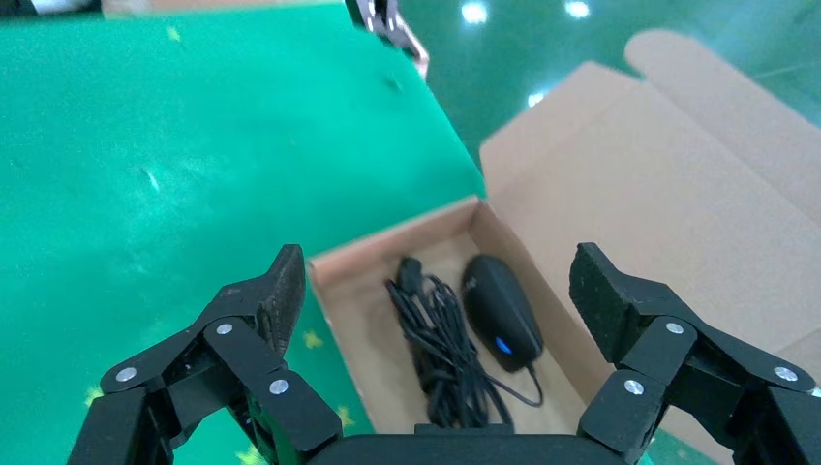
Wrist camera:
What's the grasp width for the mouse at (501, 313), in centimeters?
5.2 centimeters
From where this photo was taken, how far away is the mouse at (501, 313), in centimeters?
35.4 centimeters
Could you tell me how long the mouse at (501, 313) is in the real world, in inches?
4.0 inches
